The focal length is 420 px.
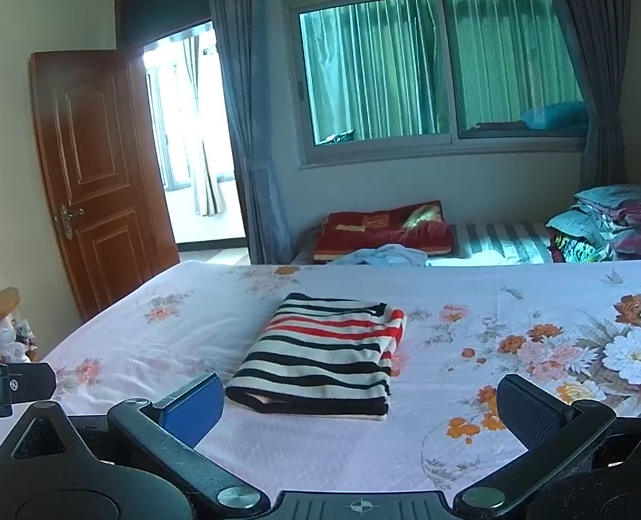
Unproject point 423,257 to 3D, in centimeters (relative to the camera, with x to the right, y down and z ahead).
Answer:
(33.7, -0.8, 134.1)

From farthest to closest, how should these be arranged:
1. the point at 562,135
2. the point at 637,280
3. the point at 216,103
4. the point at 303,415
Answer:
1. the point at 216,103
2. the point at 562,135
3. the point at 637,280
4. the point at 303,415

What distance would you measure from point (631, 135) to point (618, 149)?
0.403ft

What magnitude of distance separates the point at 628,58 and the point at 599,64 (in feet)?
0.674

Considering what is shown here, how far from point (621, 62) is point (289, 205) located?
2.050 meters

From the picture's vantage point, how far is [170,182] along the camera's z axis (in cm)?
437.6

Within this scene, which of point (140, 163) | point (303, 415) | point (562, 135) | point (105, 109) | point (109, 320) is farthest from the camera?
point (140, 163)

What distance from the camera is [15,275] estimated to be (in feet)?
6.141

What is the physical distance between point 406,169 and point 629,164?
1263 mm

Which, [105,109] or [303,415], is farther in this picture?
[105,109]

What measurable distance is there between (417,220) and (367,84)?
922 mm

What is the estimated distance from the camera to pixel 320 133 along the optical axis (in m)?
2.418

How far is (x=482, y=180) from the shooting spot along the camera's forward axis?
6.779 ft

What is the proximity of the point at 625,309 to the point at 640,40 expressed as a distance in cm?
195.9

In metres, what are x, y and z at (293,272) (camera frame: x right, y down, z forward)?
(-0.063, 0.028, 0.958)

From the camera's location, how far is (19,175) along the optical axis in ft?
6.177

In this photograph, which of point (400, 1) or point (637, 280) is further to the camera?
point (400, 1)

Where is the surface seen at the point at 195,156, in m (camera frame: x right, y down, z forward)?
(-1.293, -1.063, 4.054)

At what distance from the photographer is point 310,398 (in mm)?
484

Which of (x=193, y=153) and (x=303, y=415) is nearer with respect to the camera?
(x=303, y=415)

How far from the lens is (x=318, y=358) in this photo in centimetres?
54.2

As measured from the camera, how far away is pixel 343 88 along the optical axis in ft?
7.503

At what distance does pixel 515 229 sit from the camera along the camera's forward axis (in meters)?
1.925
